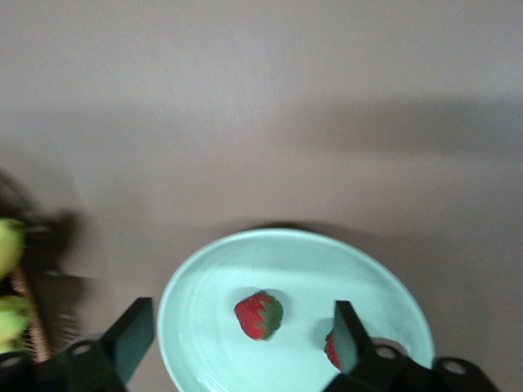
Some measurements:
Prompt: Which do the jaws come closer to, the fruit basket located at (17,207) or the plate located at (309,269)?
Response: the plate

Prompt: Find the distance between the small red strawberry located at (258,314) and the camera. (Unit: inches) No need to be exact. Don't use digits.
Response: nine inches

